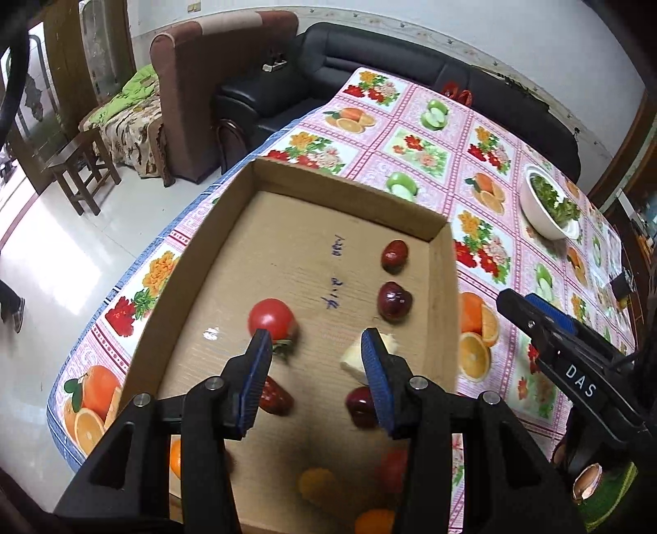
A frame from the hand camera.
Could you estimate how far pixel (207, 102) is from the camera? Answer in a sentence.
The camera is 97.7 cm from pixel (207, 102).
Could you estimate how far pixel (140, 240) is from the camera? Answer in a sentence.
The camera is 110.8 cm from pixel (140, 240).
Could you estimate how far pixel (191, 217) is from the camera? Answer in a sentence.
The camera is 23.0 cm from pixel (191, 217).
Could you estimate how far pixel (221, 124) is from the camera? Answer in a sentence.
The camera is 109.0 cm from pixel (221, 124).
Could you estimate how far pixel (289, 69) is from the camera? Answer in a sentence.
The camera is 111.7 cm from pixel (289, 69).
